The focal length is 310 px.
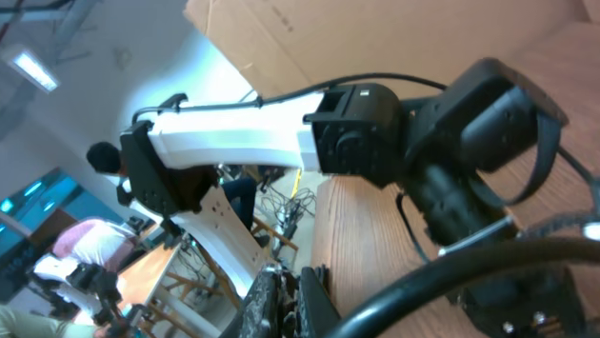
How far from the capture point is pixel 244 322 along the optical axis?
63 millimetres

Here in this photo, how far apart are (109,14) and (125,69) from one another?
0.623 metres

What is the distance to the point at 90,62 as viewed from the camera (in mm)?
3852

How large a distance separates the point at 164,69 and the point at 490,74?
166.89 inches

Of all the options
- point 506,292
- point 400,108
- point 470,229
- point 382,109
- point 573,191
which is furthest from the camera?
point 573,191

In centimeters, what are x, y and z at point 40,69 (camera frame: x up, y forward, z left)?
(117.3, 355.8, 304.2)

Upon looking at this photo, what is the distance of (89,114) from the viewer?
413.9cm

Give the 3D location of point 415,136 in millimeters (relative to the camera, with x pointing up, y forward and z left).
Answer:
(26, 245, -91)

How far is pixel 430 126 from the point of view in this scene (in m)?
0.232

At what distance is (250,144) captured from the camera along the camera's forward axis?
290 mm

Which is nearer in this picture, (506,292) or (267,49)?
(506,292)

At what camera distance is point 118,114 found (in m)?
4.127

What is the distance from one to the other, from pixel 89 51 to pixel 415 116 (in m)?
4.695

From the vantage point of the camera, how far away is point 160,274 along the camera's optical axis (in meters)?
1.684

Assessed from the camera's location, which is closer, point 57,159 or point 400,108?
point 400,108

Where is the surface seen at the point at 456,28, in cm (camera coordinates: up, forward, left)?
(37.0, 80.6, -41.1)

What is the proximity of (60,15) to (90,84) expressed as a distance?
2.862ft

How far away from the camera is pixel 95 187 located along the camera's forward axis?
4.500 meters

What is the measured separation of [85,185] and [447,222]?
540.1 cm

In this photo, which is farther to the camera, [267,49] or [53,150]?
[53,150]

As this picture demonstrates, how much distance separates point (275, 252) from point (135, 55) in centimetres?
308.1

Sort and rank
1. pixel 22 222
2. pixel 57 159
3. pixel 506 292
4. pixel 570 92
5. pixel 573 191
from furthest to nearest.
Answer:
pixel 57 159 → pixel 22 222 → pixel 570 92 → pixel 573 191 → pixel 506 292

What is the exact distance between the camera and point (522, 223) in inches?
18.43
